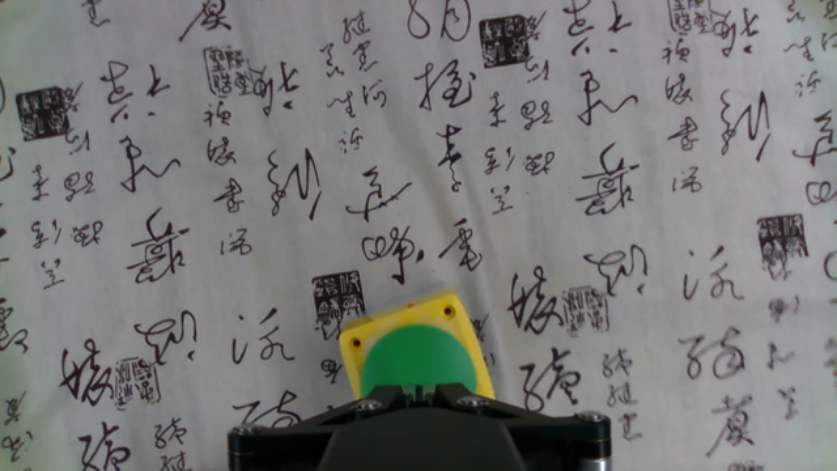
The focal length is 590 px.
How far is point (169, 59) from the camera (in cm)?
37.5
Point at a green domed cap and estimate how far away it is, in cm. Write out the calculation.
Location: (416, 357)
Edge pixels: (365, 361), (470, 358)
Size in the image = √((470 − 365)² + (361 − 358)²) = 105 px
Real size ≈ 5.3 cm
Depth = focal length × real size ÷ size in the image = 590 × 5.3 ÷ 105 = 29.8 cm
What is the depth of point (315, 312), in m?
0.382
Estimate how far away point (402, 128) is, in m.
0.379
